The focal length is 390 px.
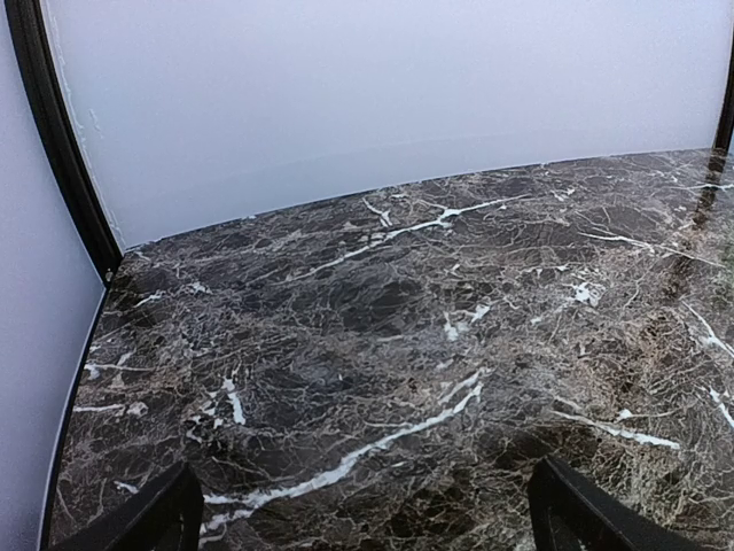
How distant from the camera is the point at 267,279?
32.7 centimetres

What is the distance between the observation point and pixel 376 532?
0.519 ft

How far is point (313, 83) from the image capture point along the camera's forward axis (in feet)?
1.296

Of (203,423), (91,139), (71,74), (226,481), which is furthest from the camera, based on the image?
(91,139)

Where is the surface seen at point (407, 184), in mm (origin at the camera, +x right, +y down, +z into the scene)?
(59, -109, 452)

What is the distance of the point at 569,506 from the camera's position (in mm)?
70

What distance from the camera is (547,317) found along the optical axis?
0.258 m

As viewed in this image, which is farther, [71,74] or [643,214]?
[643,214]

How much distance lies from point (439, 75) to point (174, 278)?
14.59 inches

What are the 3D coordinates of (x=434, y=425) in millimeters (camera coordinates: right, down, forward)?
(42, 81, 203)

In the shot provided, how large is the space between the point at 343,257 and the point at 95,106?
1.060 feet

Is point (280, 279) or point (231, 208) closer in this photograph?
point (280, 279)

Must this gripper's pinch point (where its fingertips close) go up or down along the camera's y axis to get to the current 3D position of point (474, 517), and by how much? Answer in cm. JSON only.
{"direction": "down", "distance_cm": 6.0}

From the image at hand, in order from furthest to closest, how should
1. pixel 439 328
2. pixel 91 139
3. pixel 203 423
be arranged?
pixel 91 139 > pixel 439 328 > pixel 203 423

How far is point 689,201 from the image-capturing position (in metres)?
0.380

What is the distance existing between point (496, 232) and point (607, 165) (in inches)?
11.30

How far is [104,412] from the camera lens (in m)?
0.221

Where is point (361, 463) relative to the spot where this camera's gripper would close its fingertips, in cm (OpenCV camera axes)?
(0.0, 4.3, 9.7)

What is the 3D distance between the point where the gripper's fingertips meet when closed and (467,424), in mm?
126

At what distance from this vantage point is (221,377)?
0.244 m

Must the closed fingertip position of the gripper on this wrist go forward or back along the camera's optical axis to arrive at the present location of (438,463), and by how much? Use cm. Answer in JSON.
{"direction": "forward", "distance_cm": 9.2}

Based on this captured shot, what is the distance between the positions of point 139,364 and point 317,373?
0.138 metres

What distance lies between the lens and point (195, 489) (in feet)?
0.297

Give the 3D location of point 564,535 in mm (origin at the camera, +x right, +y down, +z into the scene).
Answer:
(52, 65, 74)

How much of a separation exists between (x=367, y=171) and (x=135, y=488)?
406 millimetres

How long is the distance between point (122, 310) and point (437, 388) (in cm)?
27.7

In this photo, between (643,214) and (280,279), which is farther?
(643,214)
